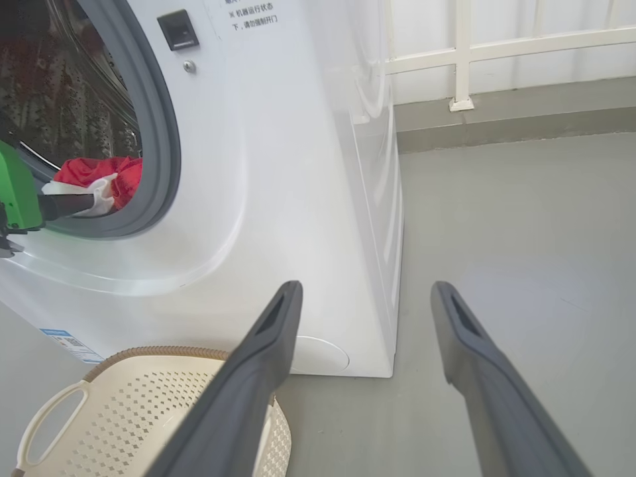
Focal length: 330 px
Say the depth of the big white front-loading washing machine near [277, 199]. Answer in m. 0.26 m
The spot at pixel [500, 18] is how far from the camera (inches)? 28 in
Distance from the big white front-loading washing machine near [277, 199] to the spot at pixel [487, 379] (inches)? 8 in
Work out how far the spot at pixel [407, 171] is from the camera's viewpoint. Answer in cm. 79 cm
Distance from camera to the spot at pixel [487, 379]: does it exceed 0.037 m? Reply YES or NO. YES
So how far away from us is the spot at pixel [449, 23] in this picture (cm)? 72 cm
